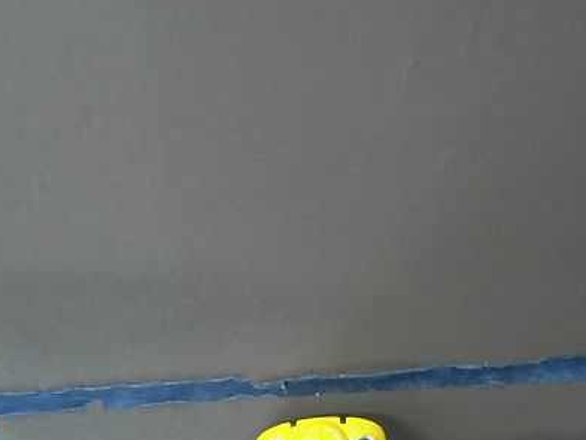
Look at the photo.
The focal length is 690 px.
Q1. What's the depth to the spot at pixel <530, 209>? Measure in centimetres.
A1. Approximately 22.4 cm

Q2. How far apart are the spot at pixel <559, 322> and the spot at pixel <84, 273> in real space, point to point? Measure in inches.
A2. Approximately 6.4 in

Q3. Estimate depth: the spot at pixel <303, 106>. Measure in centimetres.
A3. Approximately 22.0 cm

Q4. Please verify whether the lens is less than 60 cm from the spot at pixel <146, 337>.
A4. Yes

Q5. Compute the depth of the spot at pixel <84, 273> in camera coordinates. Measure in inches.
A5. Approximately 9.4 in

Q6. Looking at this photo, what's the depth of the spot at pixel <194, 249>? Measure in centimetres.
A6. Approximately 23.3 cm

